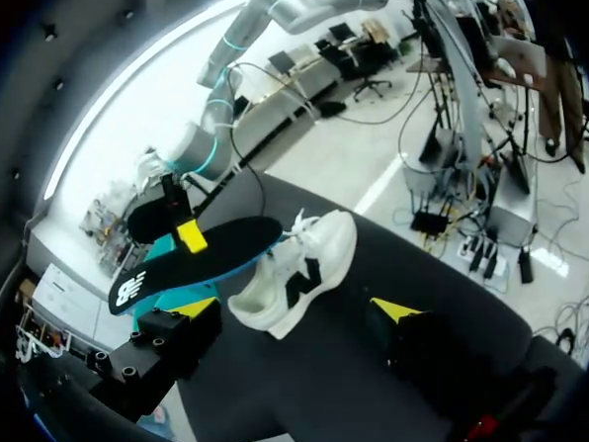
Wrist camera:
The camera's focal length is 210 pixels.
Distance of pixel column 153, row 218 from the lens? Tell me briefly.
Answer: Maybe 26.6 cm.
Pixel column 129, row 246 — depth? Tell me briefly.
Answer: I'd estimate 239.8 cm.
Which one is more in the foreground, pixel column 322, row 137 or pixel column 438, row 75? Tell me briefly.
Answer: pixel column 438, row 75
Is pixel column 272, row 91 set back farther from the camera than pixel column 240, row 309? Reply YES or NO.
Answer: YES
Tell me how far into the scene pixel column 155, row 317 sits, measured from the camera. Tell me briefly.
Answer: That's 6.3 cm.
